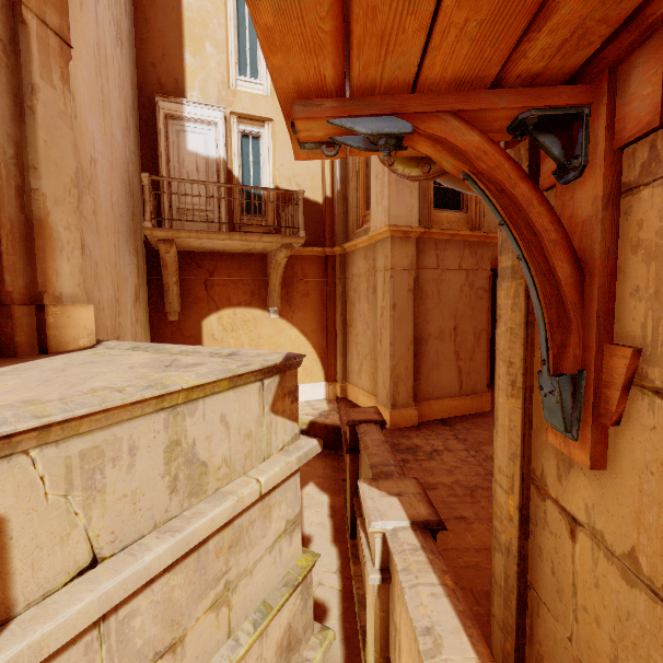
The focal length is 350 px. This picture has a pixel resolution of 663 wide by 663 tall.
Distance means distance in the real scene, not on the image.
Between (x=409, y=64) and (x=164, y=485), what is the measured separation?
2.54 m

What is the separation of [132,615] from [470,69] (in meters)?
3.21

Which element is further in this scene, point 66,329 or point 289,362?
point 66,329

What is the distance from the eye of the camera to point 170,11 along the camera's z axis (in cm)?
886

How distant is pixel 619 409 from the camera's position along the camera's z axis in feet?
4.34

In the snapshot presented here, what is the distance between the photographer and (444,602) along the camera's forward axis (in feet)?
6.65

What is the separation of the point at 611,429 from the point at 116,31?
33.5ft

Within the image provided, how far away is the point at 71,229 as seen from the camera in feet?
14.2

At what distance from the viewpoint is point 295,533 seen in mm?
3580

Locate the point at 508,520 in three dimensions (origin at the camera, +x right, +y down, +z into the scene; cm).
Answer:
(103, 111, 208)

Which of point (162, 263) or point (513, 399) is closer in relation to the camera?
point (513, 399)

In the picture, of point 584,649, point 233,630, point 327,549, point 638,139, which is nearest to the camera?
point 638,139

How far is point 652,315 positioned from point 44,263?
5.22 meters

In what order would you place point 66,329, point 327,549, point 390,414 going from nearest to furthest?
point 66,329
point 327,549
point 390,414

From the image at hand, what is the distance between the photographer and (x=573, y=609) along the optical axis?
5.36 ft

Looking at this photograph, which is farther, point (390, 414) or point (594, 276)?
point (390, 414)

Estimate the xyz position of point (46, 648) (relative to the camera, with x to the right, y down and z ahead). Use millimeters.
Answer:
(-1251, 1388, 1514)

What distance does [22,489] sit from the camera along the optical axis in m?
1.56

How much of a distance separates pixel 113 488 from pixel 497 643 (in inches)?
99.4

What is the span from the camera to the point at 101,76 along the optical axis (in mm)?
6002

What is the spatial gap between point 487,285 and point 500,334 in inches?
305

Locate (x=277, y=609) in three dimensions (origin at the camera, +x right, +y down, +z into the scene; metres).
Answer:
(-0.48, 2.46, 3.09)

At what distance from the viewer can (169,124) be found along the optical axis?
8.87 metres
